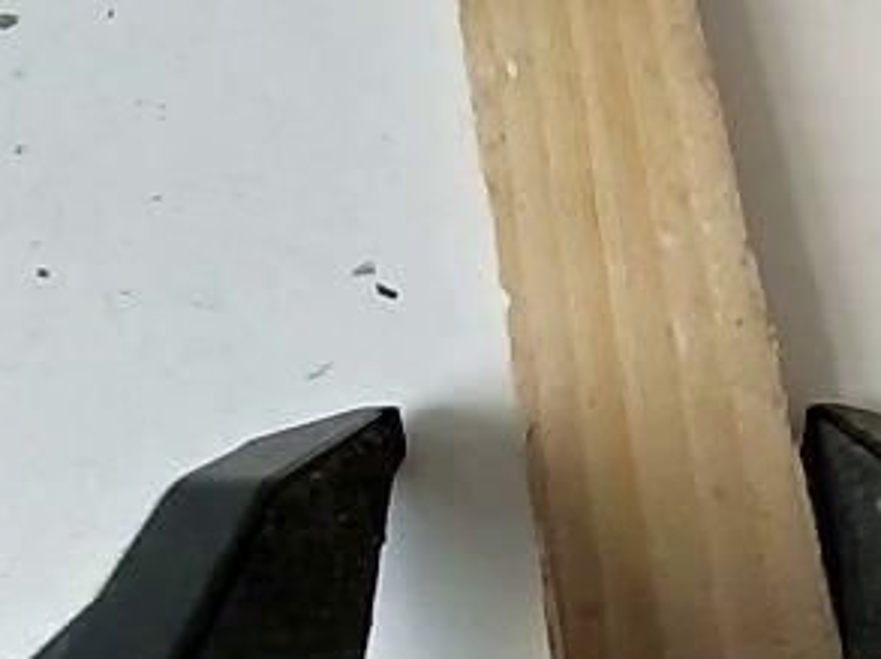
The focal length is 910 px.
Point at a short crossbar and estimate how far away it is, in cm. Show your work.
Location: (626, 284)
Endpoints: (505, 305), (753, 256)
Size in the image = sqrt((753 - 505)**2 + (305 - 256)**2) = 253 px
True size ~ 2.7 cm
Depth = focal length * true size / size in the image = 910 * 2.7 / 253 = 9.7 cm
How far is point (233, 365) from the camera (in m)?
0.11
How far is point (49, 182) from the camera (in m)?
0.11
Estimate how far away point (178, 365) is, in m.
0.11
